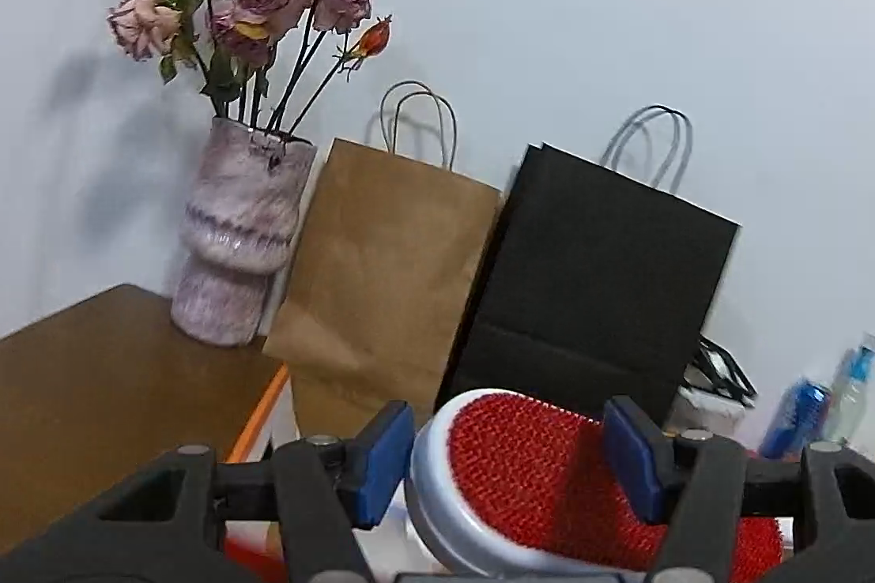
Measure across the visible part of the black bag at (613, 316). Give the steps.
Physical size ≈ 25.9 cm
Endpoints: (480, 272), (697, 345)
Size in pixels = √((697 − 480)² + (345 − 272)²) = 229 px
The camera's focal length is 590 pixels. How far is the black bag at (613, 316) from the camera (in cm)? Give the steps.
Distance from the camera = focal length × physical size / size in pixels = 590 × 25.9 / 229 = 66.7 cm
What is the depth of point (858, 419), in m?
0.77
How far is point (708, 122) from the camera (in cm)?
72.2
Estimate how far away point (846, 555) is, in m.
0.06
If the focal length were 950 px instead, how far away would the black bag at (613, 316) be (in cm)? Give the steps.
Distance from the camera = focal length × physical size / size in pixels = 950 × 25.9 / 229 = 107.4 cm
